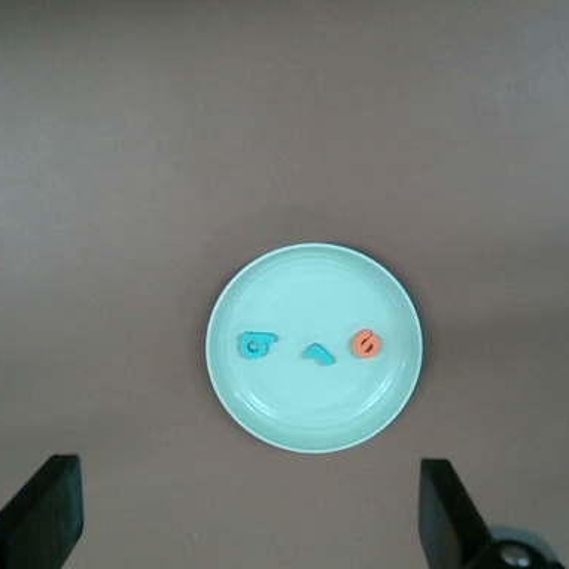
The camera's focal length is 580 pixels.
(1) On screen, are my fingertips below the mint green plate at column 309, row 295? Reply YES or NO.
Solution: YES
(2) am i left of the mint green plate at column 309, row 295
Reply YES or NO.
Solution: YES
